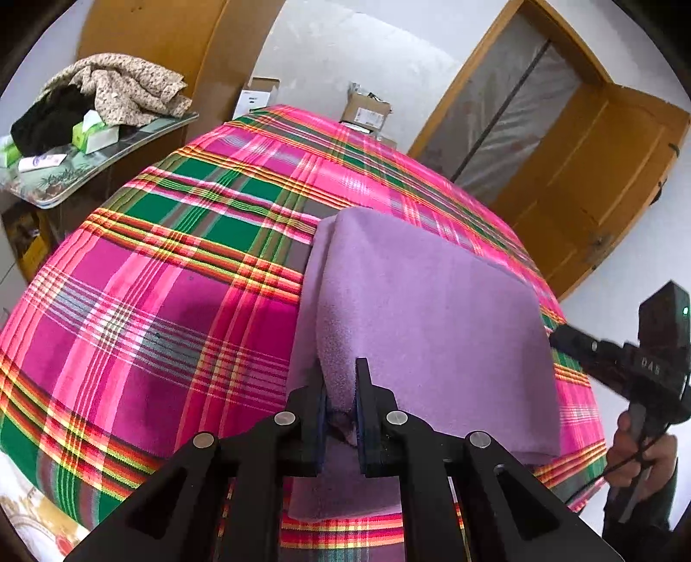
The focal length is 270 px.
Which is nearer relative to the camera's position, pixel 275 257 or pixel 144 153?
pixel 275 257

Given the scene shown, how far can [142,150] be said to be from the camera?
0.703 m

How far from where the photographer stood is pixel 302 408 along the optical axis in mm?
85

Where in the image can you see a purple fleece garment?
(423, 311)

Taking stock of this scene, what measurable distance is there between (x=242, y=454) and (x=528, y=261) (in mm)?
721

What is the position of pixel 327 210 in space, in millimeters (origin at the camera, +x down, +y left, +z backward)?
(-89, 17, -267)

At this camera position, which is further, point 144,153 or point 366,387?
point 144,153

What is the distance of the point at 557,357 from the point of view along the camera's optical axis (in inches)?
12.47

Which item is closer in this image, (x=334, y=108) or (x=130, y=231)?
(x=130, y=231)

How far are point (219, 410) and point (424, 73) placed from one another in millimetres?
1527

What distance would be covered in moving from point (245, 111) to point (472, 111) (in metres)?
1.368

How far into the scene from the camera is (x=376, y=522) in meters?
0.103

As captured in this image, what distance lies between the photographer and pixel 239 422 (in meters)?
0.114

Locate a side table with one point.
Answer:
(87, 173)

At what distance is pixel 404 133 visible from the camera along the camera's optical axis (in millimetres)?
1214

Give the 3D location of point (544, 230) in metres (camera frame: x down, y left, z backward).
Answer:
(-0.370, -1.125, -1.146)

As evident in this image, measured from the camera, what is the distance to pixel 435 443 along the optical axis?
0.216 ft

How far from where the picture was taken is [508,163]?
1.479 meters

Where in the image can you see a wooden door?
(583,173)

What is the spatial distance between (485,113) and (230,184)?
182.0cm
